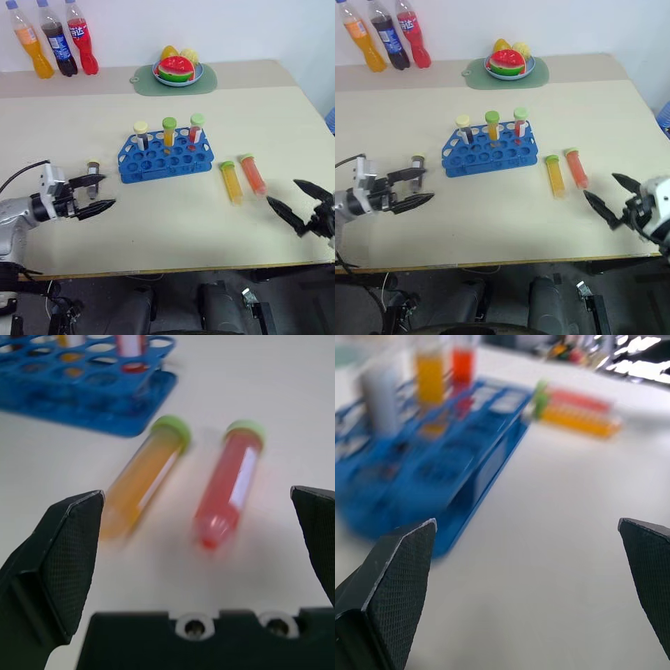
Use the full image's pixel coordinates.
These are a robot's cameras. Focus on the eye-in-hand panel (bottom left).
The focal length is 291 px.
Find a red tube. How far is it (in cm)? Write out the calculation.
Position in the image: (229, 483)
Opposite edges: (210, 479), (248, 493)
Size in the image = sqrt((248 - 210)**2 + (493 - 479)**2) = 40 px
True size ~ 2.7 cm
Depth = focal length * true size / size in the image = 291 * 2.7 / 40 = 19.6 cm
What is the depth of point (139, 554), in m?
0.178
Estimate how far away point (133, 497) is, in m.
0.192
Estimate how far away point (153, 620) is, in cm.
5.3
